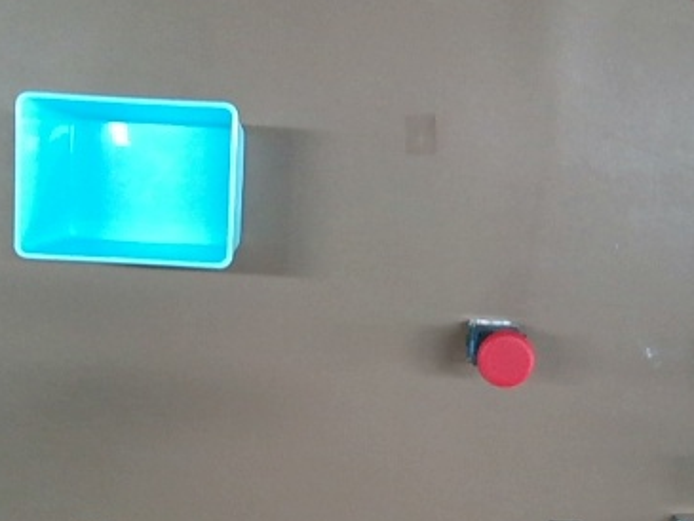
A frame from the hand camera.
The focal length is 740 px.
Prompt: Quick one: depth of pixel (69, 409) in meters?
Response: 0.575 metres

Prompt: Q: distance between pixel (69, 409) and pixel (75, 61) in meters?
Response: 0.263 metres

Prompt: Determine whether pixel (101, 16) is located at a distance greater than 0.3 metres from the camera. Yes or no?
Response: yes

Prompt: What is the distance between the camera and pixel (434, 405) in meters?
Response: 0.569 metres

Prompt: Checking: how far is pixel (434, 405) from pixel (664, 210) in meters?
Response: 0.231 metres

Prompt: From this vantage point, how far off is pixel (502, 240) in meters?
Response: 0.556 metres

